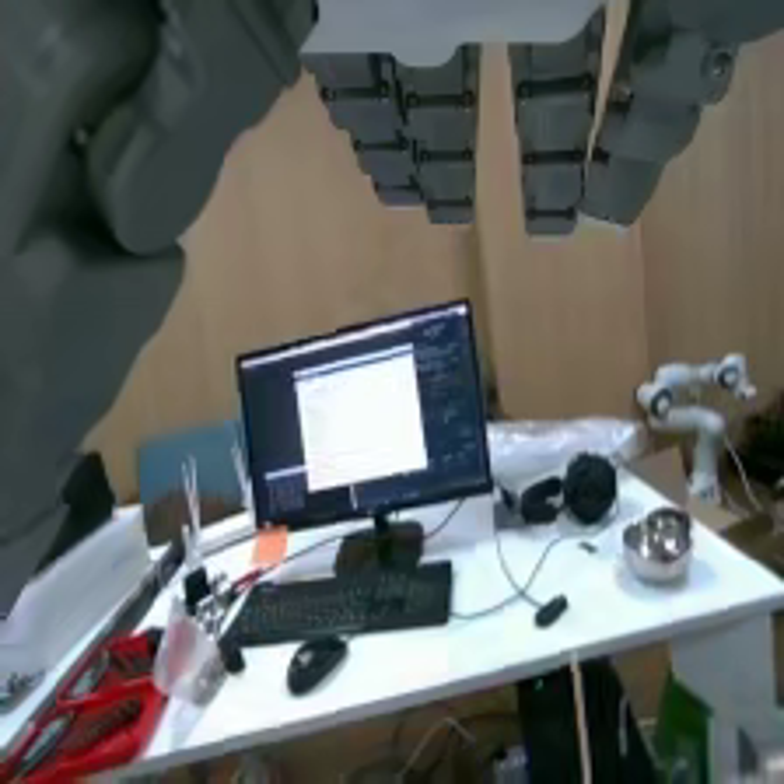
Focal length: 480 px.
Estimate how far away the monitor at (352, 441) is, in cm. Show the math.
Physical size ≈ 54.3 cm
Opposite edges: (250, 454), (483, 426)
Apparent size = √((483 - 250)² + (454 - 426)²) = 235 px
Distance from the camera = focal length × physical size / apparent size = 480 × 54.3 / 235 = 110.9 cm
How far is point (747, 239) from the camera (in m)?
2.81
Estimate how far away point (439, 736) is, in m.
1.64
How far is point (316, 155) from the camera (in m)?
2.67
